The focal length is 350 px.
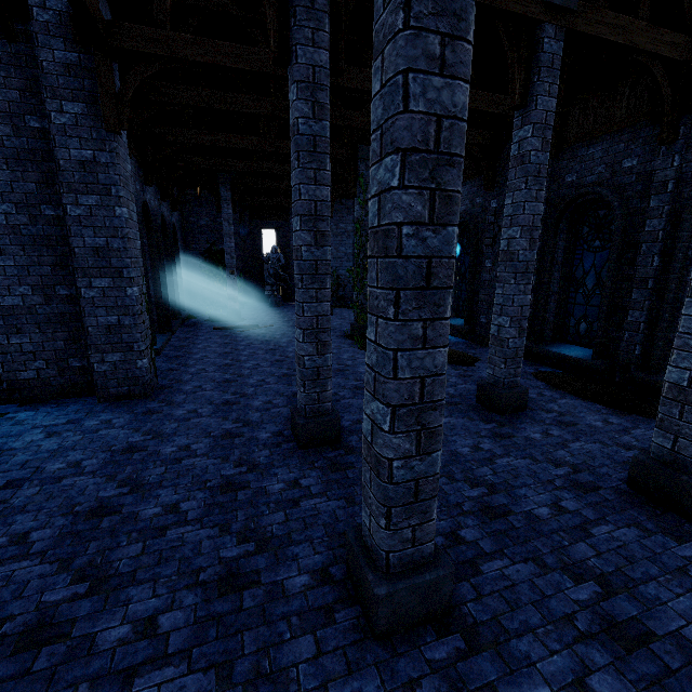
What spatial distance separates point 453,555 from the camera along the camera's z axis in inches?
141

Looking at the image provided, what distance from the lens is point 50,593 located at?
3146mm

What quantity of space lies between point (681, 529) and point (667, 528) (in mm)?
146

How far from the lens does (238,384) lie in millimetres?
8570

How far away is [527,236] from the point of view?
622 centimetres

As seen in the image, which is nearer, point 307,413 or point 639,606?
point 639,606

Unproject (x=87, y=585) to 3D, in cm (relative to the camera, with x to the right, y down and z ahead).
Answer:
(-241, 223, 322)

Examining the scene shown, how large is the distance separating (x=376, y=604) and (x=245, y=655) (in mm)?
1075

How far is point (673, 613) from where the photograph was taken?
298cm

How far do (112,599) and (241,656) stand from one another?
1362 mm

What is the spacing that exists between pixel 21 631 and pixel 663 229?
36.9ft

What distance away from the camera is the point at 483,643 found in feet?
8.99

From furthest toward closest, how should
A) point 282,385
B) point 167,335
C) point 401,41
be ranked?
1. point 167,335
2. point 282,385
3. point 401,41

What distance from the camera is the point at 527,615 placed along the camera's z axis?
2.96 meters

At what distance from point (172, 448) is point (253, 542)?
2659 millimetres

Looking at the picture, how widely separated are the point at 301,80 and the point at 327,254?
7.21 feet

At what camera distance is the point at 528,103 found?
5797mm

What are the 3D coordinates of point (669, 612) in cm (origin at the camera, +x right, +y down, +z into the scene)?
(280, 230, 299)

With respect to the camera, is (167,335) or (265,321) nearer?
(167,335)

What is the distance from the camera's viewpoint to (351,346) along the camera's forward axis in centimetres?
1214

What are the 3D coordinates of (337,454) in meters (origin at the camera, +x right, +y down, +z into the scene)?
(-0.13, 1.71, 5.44)

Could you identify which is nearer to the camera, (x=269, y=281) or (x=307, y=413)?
(x=307, y=413)

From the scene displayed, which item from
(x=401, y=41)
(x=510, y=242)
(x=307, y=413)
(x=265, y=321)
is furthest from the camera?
(x=265, y=321)
